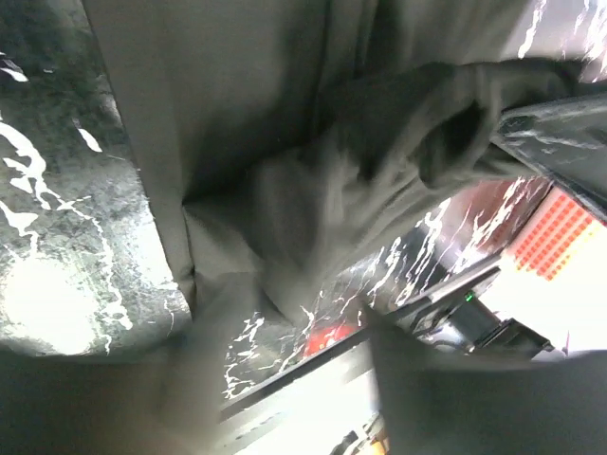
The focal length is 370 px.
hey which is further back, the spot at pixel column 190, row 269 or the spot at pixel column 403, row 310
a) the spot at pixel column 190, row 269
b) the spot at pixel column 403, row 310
a)
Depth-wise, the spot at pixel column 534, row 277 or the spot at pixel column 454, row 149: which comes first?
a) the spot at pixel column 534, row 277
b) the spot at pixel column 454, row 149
b)
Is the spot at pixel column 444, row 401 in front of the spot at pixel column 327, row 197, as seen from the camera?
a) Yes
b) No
a)
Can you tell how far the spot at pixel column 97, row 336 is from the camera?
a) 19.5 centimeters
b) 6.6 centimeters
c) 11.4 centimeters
a)
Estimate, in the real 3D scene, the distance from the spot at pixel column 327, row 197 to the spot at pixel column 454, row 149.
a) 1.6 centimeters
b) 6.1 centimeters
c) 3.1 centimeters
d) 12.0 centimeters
b)
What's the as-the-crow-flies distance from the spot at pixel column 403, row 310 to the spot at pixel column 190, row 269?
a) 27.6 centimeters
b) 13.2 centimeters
b)
